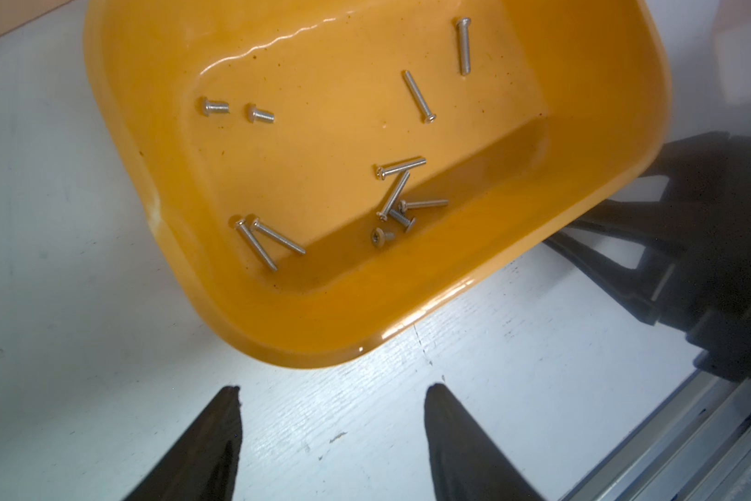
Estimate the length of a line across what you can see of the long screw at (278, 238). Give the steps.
Actual size ≈ 3.1 cm
Endpoints: (251, 221), (300, 253)
Size in pixels = √((300 - 251)² + (253 - 221)²) = 59 px
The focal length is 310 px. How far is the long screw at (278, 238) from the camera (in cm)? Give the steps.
Distance from the camera = focal length · actual size / size in pixels = 310 · 3.1 / 59 = 16.3 cm
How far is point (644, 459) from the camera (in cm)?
21.5
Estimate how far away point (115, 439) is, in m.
0.154
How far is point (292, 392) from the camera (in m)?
0.172
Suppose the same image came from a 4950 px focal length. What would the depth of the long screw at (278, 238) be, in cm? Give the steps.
Distance from the camera = focal length · actual size / size in pixels = 4950 · 3.1 / 59 = 260.1 cm
